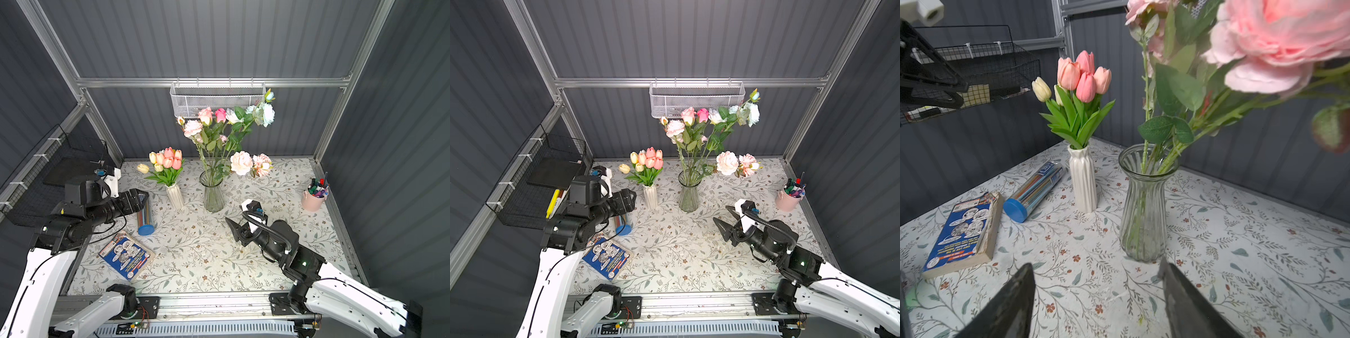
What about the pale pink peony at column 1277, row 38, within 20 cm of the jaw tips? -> yes
